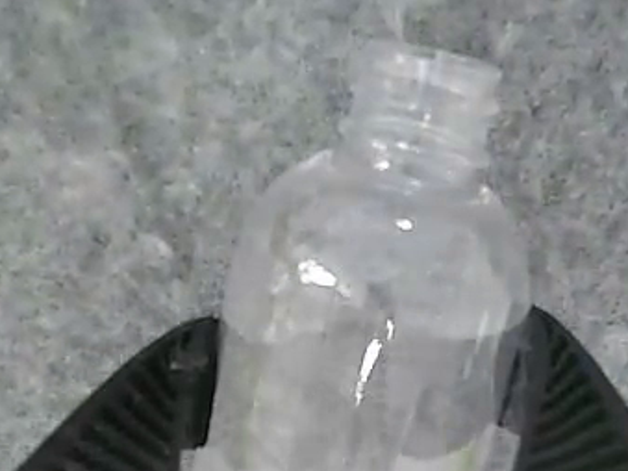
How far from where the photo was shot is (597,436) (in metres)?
0.10

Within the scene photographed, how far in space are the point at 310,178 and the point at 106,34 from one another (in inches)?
1.66

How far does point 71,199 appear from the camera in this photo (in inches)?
5.98

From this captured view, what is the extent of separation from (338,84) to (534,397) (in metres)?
0.07

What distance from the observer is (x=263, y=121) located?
0.15 m

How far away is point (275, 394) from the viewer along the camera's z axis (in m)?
0.14

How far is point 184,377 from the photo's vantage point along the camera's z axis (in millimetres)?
118

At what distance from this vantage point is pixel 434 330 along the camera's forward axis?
0.441ft

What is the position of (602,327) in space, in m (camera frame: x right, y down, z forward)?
(0.058, 0.018, 0.167)

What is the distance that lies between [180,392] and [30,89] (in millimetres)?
62

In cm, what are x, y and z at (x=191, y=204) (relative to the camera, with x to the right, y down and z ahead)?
(-2.2, -0.6, 15.3)

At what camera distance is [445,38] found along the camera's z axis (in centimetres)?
14.6

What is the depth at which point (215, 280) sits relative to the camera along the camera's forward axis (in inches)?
6.24

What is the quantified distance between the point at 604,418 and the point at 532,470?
13 mm
